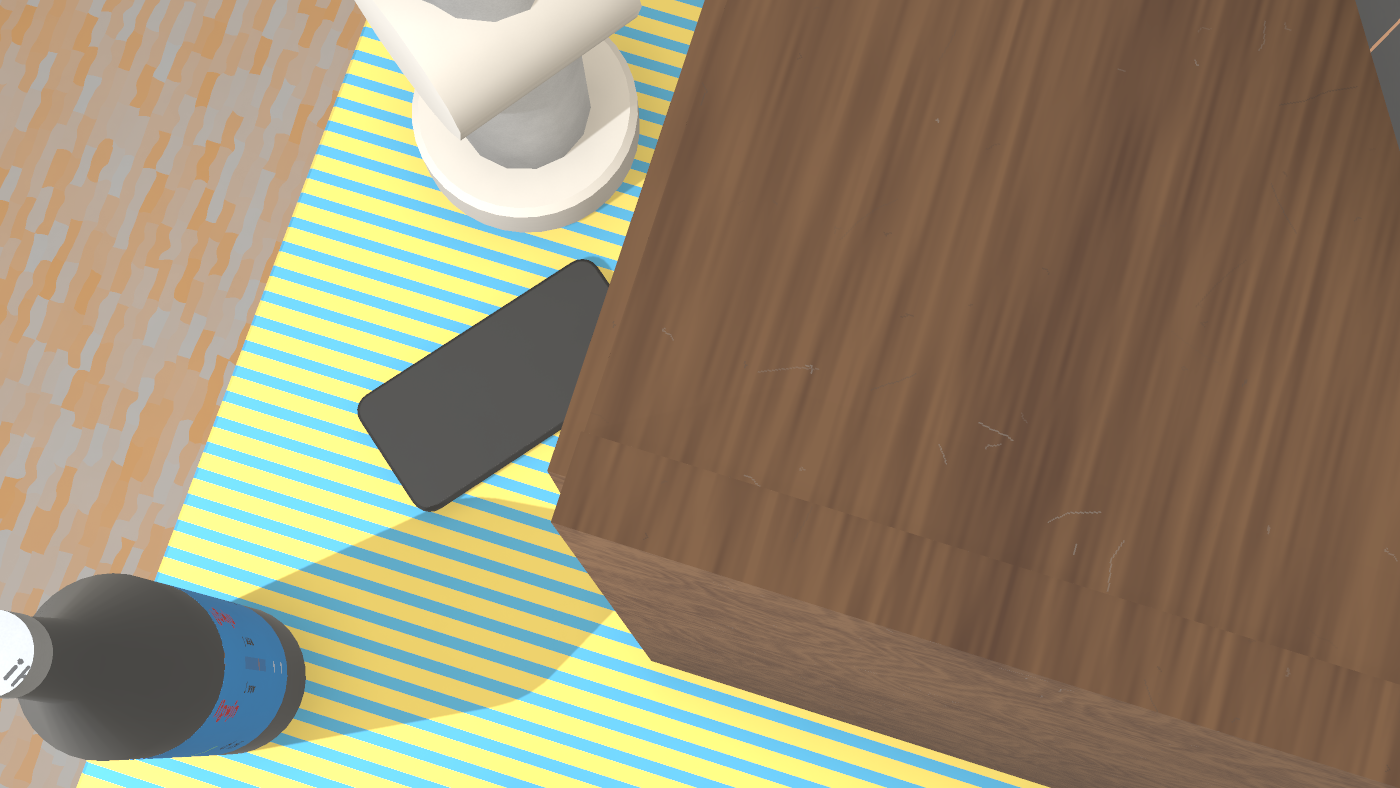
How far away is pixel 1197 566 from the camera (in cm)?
28.8

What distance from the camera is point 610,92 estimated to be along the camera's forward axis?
0.89m

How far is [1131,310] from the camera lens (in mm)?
297

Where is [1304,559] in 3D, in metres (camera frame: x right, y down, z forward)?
(0.104, 0.029, 0.288)

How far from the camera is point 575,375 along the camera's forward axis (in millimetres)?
889

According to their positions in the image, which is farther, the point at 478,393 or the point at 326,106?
the point at 326,106

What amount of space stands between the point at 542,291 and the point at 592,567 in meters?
0.55

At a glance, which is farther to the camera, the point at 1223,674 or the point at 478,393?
the point at 478,393

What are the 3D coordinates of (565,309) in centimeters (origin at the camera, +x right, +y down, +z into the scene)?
(-7.2, -4.5, 89.6)

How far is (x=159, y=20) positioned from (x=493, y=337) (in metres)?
0.88

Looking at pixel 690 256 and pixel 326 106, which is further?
pixel 326 106

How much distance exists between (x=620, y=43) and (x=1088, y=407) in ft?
2.23

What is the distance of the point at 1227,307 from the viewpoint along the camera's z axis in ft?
0.97

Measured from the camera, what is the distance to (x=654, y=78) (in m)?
0.93

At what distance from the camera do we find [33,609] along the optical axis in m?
1.49

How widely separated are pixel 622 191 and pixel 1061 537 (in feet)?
2.14

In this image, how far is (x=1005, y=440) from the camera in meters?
0.29

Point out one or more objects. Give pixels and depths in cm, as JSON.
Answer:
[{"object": "bottle", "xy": [149, 671], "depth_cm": 65.6}]
